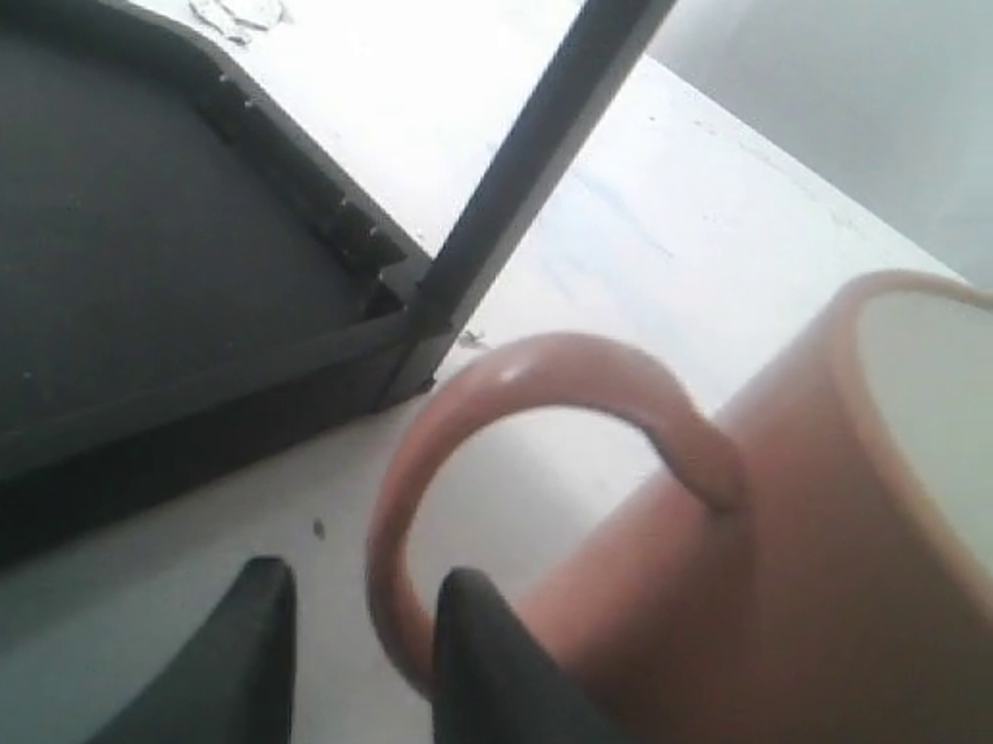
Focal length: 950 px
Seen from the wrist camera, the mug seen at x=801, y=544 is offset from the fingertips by 5.0 cm right.
